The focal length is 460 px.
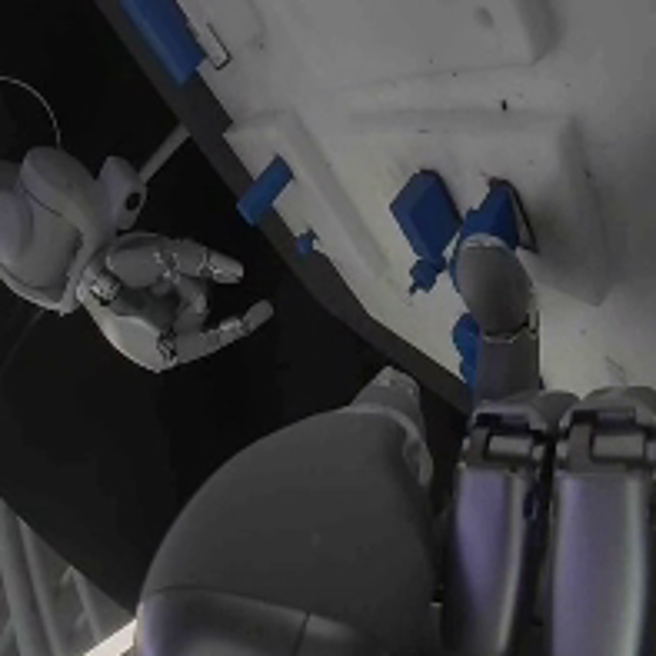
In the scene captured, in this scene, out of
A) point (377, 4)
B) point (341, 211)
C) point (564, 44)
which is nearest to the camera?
point (564, 44)

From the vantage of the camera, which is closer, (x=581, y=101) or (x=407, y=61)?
(x=581, y=101)

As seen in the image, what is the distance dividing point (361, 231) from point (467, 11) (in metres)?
0.20

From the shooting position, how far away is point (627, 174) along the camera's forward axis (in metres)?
0.09

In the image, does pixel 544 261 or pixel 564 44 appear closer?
pixel 564 44

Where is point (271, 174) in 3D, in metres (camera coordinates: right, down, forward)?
(-0.037, -0.076, 0.282)

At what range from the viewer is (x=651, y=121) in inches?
3.05

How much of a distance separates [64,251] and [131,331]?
0.305ft

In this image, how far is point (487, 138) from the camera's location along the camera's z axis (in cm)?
11.6

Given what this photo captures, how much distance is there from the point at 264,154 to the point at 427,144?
0.19 metres

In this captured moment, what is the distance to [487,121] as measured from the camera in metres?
0.12

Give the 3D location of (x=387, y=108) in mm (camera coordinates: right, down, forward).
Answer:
(21, -68, 168)

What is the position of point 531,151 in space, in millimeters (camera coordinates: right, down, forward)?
(50, -37, 105)

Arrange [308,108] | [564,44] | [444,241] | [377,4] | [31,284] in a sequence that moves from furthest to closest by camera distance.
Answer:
[31,284] > [308,108] > [444,241] > [377,4] > [564,44]

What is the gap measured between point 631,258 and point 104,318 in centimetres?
41.6

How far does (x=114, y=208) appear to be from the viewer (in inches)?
16.24

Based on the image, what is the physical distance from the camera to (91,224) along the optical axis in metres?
0.40

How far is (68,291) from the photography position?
0.42 m

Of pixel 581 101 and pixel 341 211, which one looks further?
pixel 341 211

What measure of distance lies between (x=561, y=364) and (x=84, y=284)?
40.5cm

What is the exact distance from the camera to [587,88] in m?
0.09

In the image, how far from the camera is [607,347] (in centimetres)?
14.8

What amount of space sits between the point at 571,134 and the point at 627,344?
0.07 m
